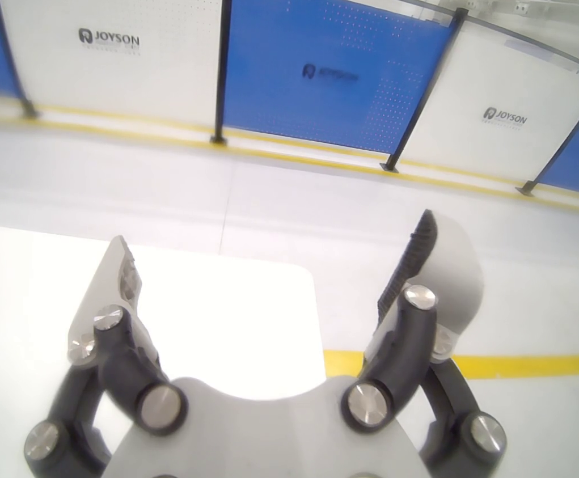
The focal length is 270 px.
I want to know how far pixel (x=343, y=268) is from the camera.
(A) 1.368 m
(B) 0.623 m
(A)
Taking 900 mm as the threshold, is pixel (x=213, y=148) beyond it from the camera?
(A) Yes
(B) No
(A)
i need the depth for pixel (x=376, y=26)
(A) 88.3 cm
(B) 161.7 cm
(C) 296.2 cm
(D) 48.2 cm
(B)
